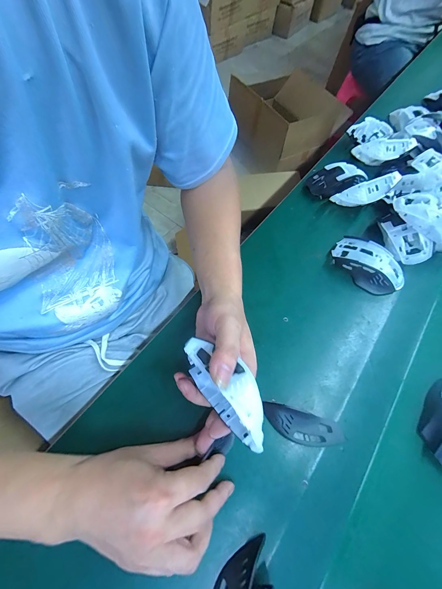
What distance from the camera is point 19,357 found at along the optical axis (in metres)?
0.357

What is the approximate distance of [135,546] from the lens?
0.202 m

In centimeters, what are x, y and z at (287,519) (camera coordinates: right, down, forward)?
(7.0, 23.7, 26.4)

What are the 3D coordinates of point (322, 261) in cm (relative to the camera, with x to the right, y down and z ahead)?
(17.0, -5.5, 42.1)

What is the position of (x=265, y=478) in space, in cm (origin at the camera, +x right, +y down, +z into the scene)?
(4.9, 20.5, 27.9)

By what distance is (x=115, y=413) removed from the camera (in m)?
0.296

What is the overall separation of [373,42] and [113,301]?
1.635 m

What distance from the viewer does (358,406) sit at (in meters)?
0.320

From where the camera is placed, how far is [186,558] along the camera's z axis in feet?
0.699

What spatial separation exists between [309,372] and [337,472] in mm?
111

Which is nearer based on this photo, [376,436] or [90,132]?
[90,132]

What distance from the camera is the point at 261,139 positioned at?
49.37 inches

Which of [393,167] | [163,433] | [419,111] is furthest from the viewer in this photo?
[419,111]

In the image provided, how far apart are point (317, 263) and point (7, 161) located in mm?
400

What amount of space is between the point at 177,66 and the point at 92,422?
0.369 meters

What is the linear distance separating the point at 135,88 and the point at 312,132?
1509 mm

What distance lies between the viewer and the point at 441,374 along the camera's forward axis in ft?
1.141

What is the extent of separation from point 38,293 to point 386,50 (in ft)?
5.449

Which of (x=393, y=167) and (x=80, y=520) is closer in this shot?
(x=80, y=520)

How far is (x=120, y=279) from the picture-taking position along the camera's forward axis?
34.4cm

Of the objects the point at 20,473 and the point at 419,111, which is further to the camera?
the point at 419,111

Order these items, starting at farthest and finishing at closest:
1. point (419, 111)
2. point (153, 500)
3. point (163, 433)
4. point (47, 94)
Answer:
point (419, 111)
point (163, 433)
point (153, 500)
point (47, 94)

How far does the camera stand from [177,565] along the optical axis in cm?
20.9
